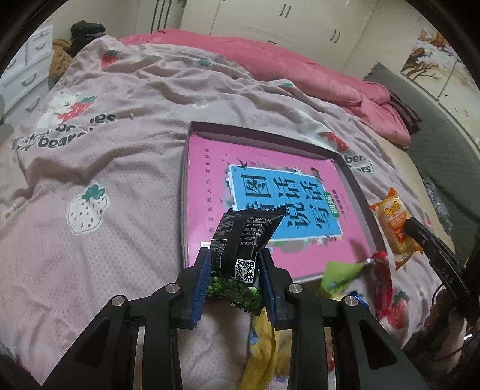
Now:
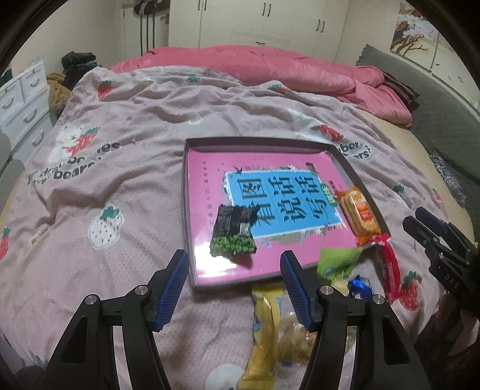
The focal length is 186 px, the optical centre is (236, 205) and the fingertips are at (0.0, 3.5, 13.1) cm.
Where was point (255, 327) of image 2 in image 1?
[251, 340]
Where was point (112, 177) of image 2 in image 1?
[102, 151]
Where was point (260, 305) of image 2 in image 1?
[260, 318]
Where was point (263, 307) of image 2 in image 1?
[263, 320]
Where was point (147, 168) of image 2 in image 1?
[143, 147]
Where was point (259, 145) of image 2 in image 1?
[267, 141]
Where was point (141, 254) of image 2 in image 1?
[126, 247]
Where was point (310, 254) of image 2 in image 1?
[312, 265]
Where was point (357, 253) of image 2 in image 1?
[358, 269]
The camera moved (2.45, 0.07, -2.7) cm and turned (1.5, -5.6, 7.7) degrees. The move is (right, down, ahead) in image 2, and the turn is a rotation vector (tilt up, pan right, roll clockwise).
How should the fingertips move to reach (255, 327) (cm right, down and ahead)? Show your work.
In image 1: (251, 340)
Lens distortion: too large to triangulate
Depth ~ 15.8 cm
Right of the camera ~ 1.9 cm
Down from the camera ~ 12.4 cm
From the fingertips = (right, down, depth) - fingertips = (1.9, 12.4, 15.8) - (0.0, 3.5, 13.1) = (1.9, 8.9, 2.7) cm
Between the fingers? no
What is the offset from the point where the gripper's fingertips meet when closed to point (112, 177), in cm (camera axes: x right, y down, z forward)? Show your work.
In image 1: (102, 151)
Lens distortion: too large to triangulate
Depth ~ 22.7 cm
Right of the camera ~ -18.2 cm
Down from the camera ~ -4.1 cm
From the fingertips = (right, down, depth) - fingertips = (-18.2, -4.1, 22.7) - (0.0, 3.5, 13.1) = (-18.2, -7.6, 9.6) cm
Between the fingers? no
